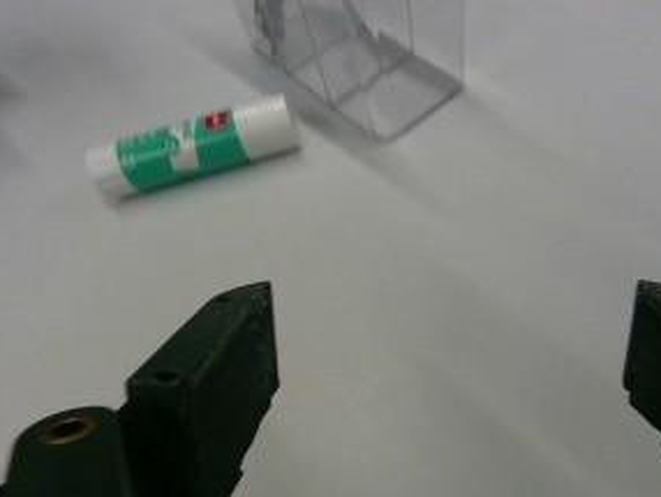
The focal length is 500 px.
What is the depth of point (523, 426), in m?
0.173
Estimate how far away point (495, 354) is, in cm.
18.7
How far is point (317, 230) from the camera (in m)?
0.225
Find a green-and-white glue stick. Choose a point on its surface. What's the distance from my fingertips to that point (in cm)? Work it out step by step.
Where the fingertips would meet: at (445, 306), depth: about 11.2 cm
Green-and-white glue stick: at (220, 142), depth: about 23.2 cm
Forward = object depth - fingertip depth = 23.2 - 11.2 = 12.0 cm
Right of the fingertips: about -9.4 cm
Down from the fingertips: about -6.9 cm
Distance = sqrt(forward^2 + right^2 + down^2) = sqrt(12.0^2 + (-9.4)^2 + (-6.9)^2) = 16.7 cm
